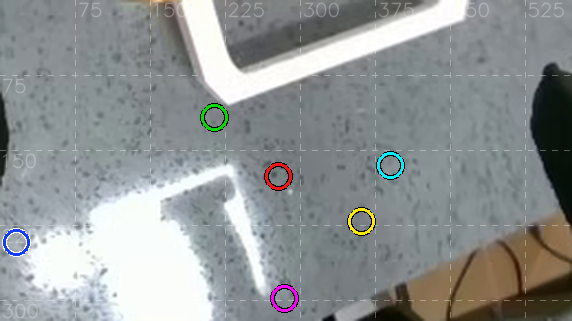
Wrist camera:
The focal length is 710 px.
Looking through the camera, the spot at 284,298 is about 39 centimetres away.
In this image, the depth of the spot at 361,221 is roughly 40 centimetres.
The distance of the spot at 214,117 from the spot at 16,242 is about 11 centimetres.
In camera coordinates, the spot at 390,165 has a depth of 41 centimetres.
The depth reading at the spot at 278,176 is 38 centimetres.
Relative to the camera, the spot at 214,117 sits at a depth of 36 centimetres.
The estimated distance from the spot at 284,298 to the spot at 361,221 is 6 centimetres.
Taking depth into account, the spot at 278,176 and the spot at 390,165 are 7 centimetres apart.
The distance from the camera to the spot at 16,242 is 33 centimetres.
